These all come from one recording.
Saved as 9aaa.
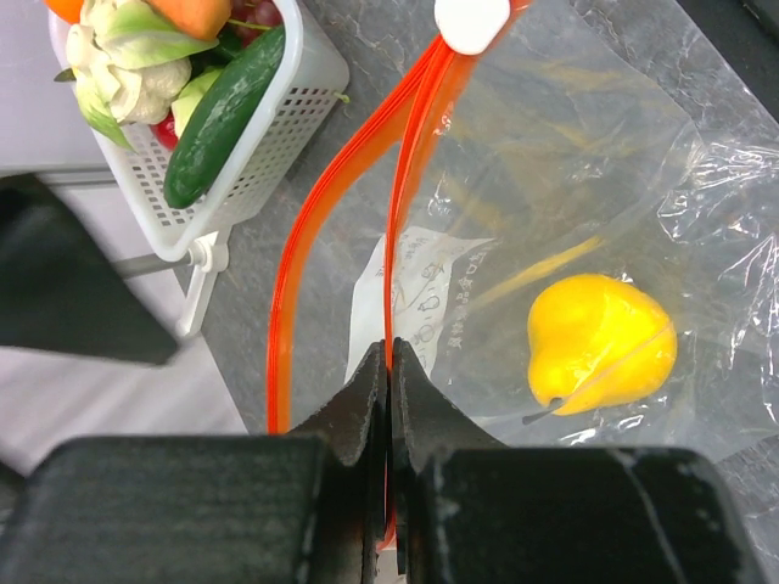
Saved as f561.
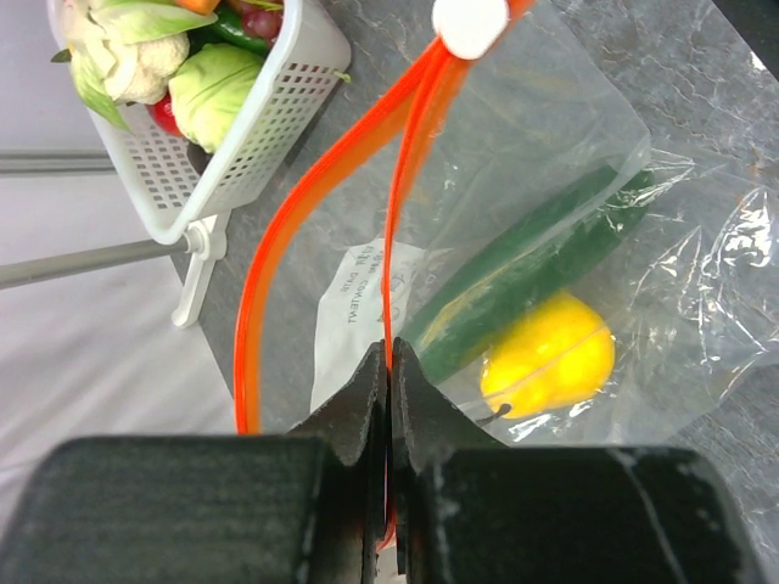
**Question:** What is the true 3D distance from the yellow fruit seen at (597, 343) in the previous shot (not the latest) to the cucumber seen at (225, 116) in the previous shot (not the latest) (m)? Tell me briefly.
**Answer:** 0.299 m or so.

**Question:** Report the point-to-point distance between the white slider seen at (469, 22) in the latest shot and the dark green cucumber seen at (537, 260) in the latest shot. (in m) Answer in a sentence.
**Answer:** The distance is about 0.150 m.

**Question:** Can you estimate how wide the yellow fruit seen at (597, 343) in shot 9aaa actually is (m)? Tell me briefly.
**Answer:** Best guess: 0.072 m.

